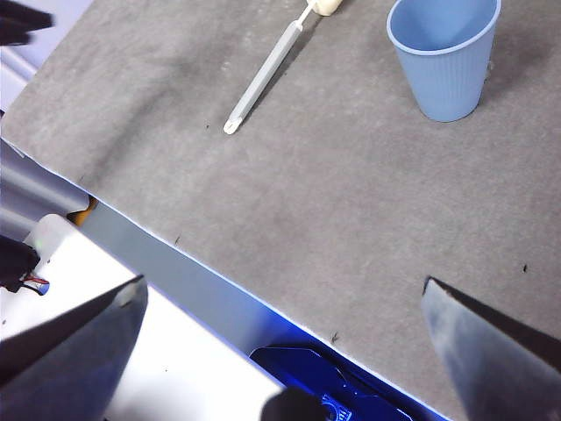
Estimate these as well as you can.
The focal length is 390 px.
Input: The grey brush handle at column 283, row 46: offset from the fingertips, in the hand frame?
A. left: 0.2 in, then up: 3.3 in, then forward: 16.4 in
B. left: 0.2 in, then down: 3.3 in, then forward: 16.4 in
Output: A
